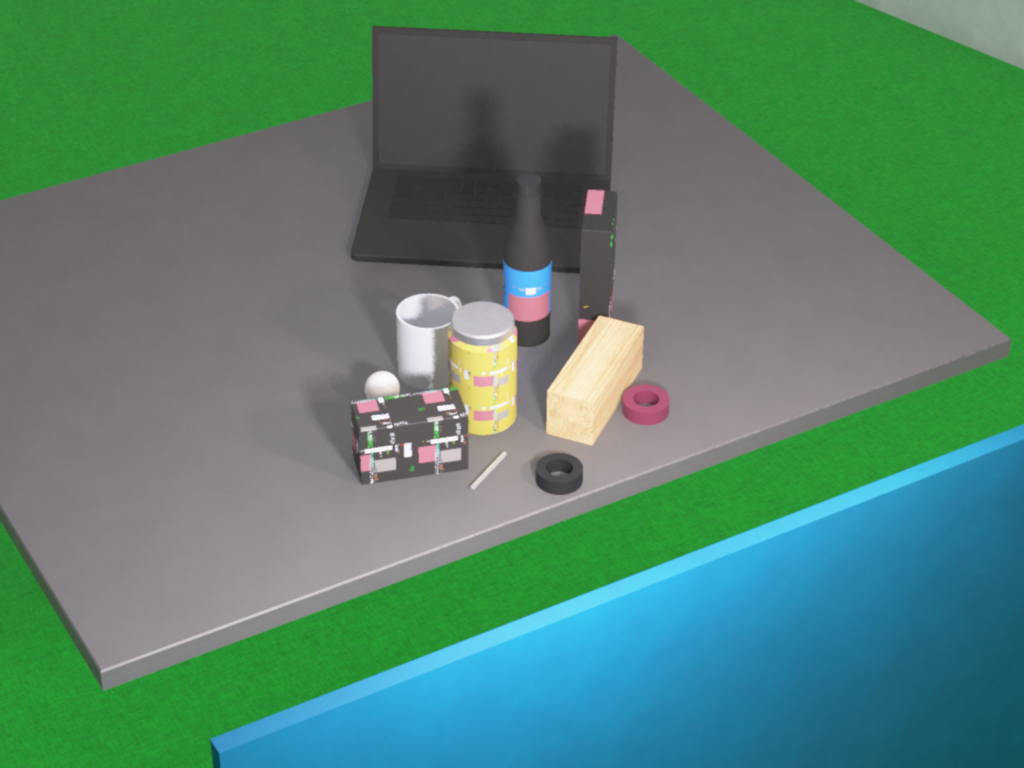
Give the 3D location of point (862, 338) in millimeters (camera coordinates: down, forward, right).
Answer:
(-58, 2868, 451)

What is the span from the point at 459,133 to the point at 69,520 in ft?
2.896

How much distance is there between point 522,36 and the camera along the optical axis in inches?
120.99

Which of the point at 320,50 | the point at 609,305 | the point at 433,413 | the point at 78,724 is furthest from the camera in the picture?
the point at 320,50

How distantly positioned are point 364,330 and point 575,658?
825 millimetres

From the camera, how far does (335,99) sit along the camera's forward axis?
526.0 cm

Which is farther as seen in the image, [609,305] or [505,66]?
[505,66]

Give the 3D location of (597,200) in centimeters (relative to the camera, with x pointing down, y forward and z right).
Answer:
(-22.9, 278.8, 10.7)

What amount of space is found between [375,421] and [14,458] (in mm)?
442

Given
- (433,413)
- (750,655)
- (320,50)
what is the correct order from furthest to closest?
(320,50) → (433,413) → (750,655)

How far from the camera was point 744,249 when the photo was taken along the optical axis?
9.955 ft

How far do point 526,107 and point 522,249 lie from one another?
41.6cm

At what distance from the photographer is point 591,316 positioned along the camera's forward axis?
2808 mm

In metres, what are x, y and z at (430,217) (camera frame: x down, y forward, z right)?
(-0.229, 3.069, -0.112)

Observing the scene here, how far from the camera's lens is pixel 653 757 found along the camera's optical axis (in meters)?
2.317

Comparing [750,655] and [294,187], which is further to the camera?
[294,187]

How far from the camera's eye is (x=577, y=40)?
306.9 centimetres

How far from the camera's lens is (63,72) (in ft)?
17.572

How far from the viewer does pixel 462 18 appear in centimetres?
559.6

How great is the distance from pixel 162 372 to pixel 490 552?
1267 mm

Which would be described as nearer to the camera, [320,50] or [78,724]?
[78,724]

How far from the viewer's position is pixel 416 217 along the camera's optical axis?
120.83 inches

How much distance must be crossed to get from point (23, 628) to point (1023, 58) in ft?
9.436
